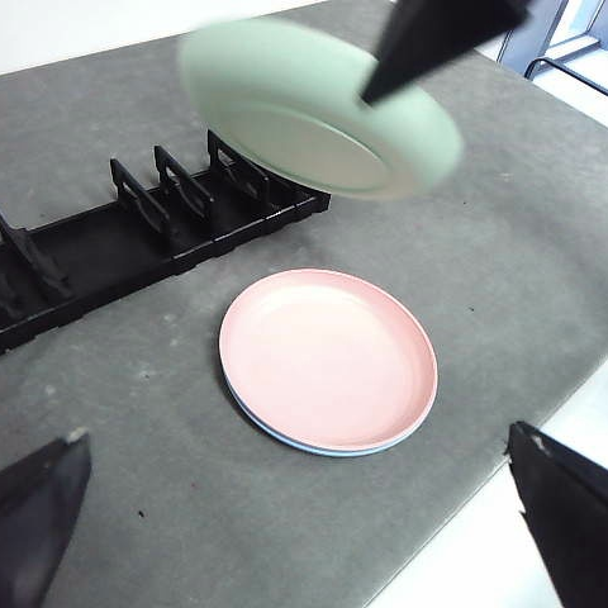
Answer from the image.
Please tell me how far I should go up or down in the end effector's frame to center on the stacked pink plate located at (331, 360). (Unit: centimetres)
down by 17.0
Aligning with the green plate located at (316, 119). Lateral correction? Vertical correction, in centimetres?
right by 0.8 and up by 5.3
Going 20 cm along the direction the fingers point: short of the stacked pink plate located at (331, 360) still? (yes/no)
Yes
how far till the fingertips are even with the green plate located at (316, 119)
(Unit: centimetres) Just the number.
27.6
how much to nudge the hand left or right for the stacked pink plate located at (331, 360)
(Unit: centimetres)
right by 2.7
